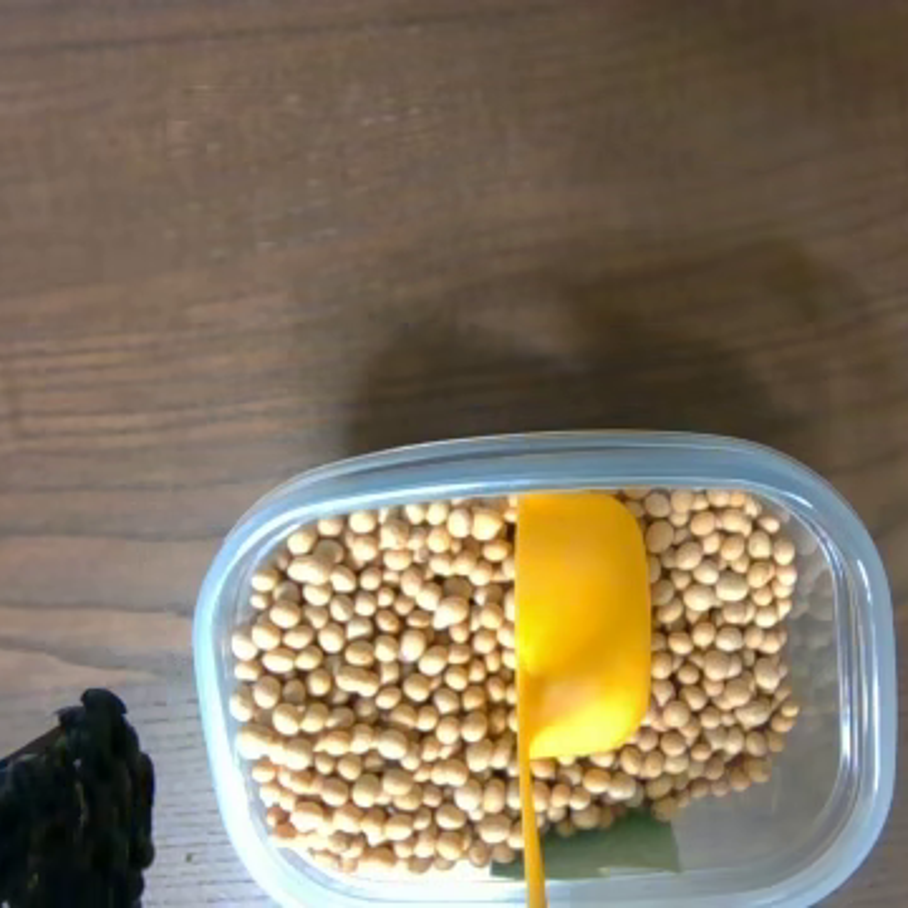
Q1. The yellow scoop at 581,619 — left of the gripper or not? True or false?
A1. False.

Q2. From the fingertips, how far forward (along the gripper axis) is the beans at 377,659? Answer in cm. Round it. Digits only.
A2. 9

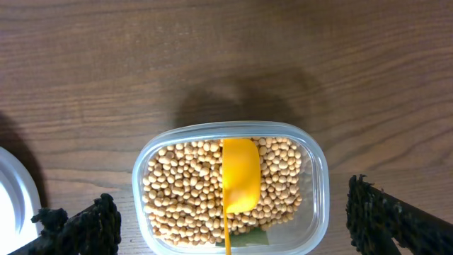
Q3. The yellow scoop at 240,173 — left of the gripper or not? True or false?
A3. False.

Q4. From the fingertips, how far forward (along the gripper axis) is the yellow scoop at 240,173? Answer in cm. Round it. Digits only.
A4. 9

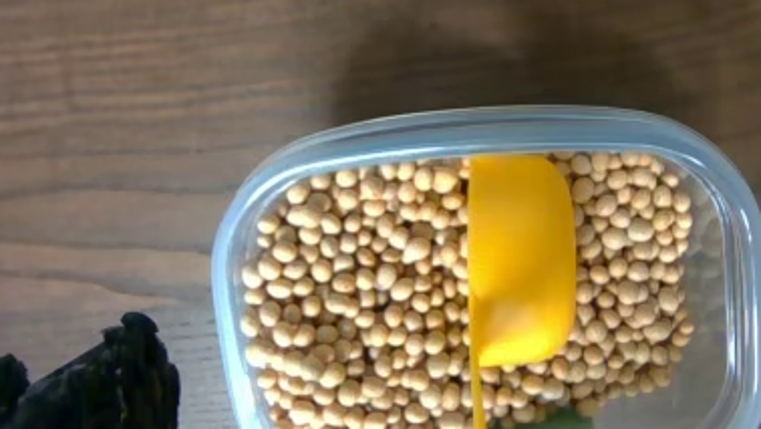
Q5. The beans at 357,307 — left of the gripper or not? True or false?
A5. True.

Q6. From the fingertips, how far forward (along the gripper axis) is the beans at 357,307? Answer in cm. Round it. Digits only.
A6. 9

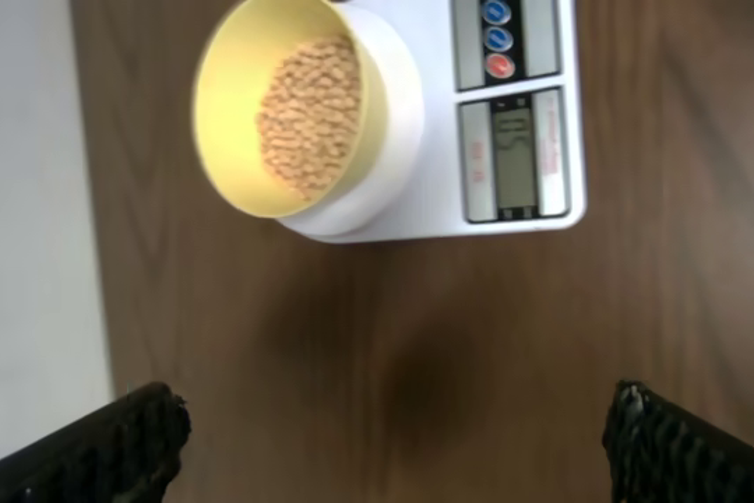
Q7. The bowl at 245,154 — left of the gripper or not? True or false?
A7. True.

Q8. From the fingertips, how far forward (along the gripper axis) is the bowl at 245,154? Answer in cm. Round it. Digits only.
A8. 21

